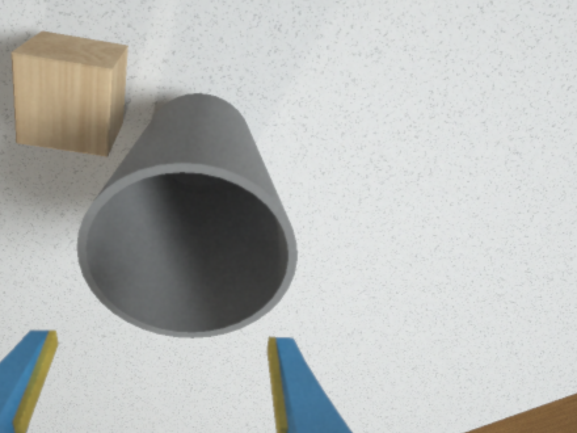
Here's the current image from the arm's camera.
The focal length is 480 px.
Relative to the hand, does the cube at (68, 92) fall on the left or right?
left
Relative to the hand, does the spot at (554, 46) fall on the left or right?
right
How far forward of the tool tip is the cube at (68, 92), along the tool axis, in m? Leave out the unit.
0.090
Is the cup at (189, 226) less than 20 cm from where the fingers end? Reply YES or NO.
YES
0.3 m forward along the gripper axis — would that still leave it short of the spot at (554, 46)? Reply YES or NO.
NO
